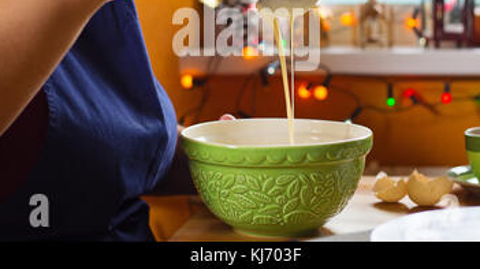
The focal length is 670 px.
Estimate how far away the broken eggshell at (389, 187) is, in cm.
71.2
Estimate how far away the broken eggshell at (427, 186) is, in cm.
69.3
